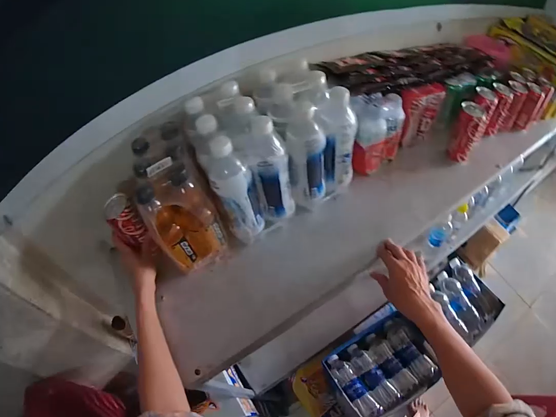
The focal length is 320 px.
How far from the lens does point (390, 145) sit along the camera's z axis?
0.622m

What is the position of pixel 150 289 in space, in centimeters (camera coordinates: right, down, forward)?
(-22.0, 12.5, 48.9)

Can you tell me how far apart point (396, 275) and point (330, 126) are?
0.836 ft

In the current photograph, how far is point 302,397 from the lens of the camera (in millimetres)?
1105

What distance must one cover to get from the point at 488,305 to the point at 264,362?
71.1 centimetres

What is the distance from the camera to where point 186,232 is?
19.43 inches

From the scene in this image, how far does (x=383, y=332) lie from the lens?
0.805 meters

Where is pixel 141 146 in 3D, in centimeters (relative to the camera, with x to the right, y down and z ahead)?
(-22.2, -10.1, 46.8)

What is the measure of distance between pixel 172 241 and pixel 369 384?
0.620 metres

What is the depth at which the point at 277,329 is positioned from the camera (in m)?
0.475

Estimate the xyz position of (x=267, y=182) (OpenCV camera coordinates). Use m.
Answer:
(-0.017, -0.041, 0.499)

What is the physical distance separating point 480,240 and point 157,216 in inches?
48.83

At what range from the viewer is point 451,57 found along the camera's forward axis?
2.092 ft

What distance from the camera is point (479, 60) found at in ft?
2.087

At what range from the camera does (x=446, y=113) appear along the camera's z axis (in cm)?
67.3

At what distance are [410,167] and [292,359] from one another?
614 mm

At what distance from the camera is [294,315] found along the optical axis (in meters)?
0.489
